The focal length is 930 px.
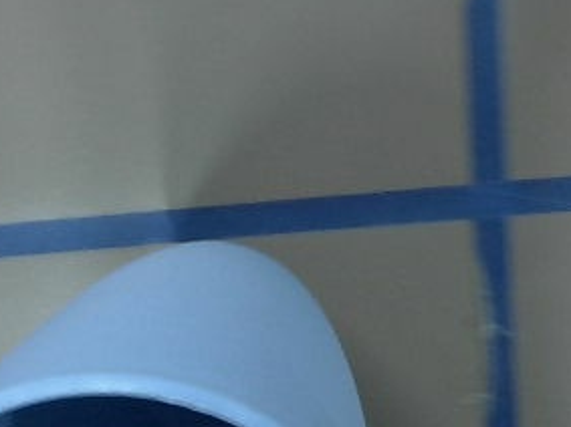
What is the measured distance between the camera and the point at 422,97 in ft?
0.902

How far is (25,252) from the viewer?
28.6 cm

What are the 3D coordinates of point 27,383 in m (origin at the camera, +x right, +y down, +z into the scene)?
(-0.037, 0.025, 0.136)

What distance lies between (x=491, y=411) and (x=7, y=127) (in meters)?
0.171

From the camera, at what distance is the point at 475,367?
11.21 inches

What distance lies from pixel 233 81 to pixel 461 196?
76mm

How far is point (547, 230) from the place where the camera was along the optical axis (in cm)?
27.7

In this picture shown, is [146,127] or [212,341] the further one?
[146,127]

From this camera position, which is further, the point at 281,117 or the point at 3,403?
the point at 281,117

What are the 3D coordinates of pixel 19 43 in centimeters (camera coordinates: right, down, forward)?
(-8.0, -5.1, 28.2)

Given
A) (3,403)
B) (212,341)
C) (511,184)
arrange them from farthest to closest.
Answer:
1. (511,184)
2. (212,341)
3. (3,403)

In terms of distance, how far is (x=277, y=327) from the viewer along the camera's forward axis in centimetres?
18.9

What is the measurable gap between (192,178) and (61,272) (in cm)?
5.0

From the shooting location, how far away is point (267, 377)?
15.2cm

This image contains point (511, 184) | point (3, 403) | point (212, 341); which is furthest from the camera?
point (511, 184)

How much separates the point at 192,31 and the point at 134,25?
0.018m

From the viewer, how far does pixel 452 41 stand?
272 mm

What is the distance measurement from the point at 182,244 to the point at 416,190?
71 millimetres

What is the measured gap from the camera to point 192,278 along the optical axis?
213 mm

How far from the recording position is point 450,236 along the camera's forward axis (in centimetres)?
27.9

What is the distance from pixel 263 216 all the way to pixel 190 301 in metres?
0.096

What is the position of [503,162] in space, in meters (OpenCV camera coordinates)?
(0.064, -0.015, 0.275)

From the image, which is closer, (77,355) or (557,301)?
(77,355)
